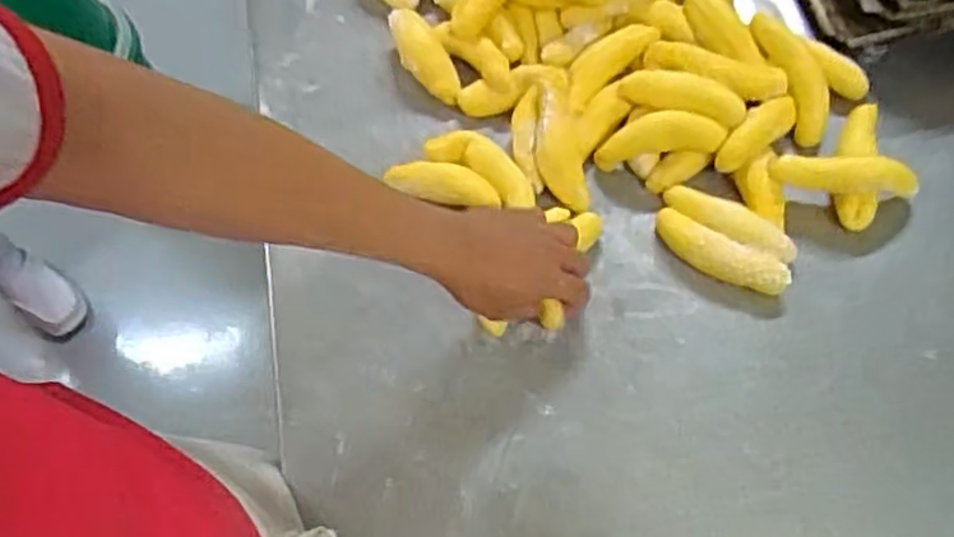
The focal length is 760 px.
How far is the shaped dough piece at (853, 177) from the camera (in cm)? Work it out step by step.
Opposite edges: (771, 171), (917, 179)
Real size ≈ 12.9 cm
Apparent size = √((917 - 771)² + (179 - 171)²) = 146 px
Distance = focal length × real size / apparent size = 760 × 12.9 / 146 = 67.2 cm
